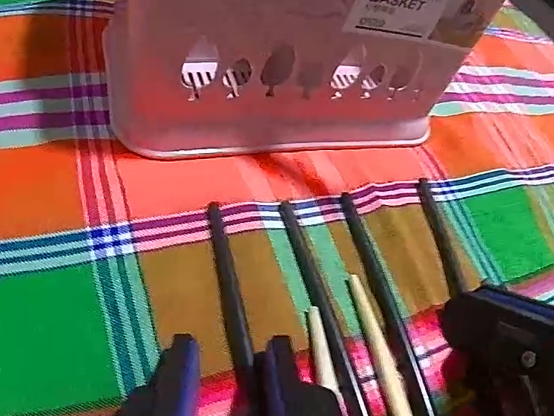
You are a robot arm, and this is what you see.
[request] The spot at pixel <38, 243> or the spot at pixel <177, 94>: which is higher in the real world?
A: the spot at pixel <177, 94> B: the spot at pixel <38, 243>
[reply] A: the spot at pixel <177, 94>
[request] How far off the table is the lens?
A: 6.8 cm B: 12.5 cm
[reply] B: 12.5 cm
